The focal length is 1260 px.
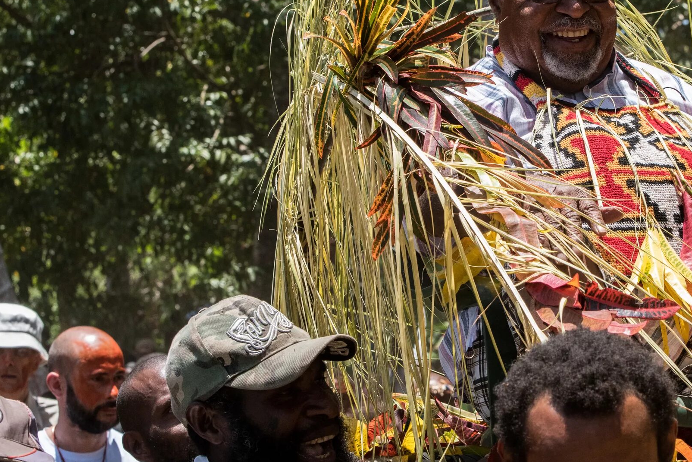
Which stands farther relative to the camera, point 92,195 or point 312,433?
point 92,195

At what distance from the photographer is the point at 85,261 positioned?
11589 mm

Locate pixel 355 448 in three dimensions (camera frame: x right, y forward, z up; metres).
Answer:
(0.02, 3.17, -0.55)

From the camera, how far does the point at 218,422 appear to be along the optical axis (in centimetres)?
274

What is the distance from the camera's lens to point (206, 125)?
1032 cm

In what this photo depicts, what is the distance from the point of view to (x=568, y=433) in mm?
2112

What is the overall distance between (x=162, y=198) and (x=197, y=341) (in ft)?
26.5

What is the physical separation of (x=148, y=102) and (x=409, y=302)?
7.69m

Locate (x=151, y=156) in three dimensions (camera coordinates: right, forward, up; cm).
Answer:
(-152, 993, 58)

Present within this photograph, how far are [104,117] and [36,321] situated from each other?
15.0 feet

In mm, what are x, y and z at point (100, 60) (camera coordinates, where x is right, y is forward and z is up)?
(-2098, 10884, 1456)

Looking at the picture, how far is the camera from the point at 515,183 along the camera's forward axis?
107 inches

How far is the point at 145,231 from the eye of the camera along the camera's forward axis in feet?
37.3

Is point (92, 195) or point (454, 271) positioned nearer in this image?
point (454, 271)

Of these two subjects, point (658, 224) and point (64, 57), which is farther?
point (64, 57)

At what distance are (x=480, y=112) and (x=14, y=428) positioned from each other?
124cm

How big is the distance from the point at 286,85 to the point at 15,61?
2.44 meters

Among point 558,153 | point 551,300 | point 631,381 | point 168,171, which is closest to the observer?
point 631,381

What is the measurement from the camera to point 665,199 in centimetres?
303

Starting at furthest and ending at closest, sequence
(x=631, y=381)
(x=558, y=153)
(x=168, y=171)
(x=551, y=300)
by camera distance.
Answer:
(x=168, y=171) → (x=558, y=153) → (x=551, y=300) → (x=631, y=381)

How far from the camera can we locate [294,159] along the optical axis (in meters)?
3.12

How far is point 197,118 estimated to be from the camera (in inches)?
404

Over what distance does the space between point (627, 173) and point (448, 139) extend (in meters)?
0.54
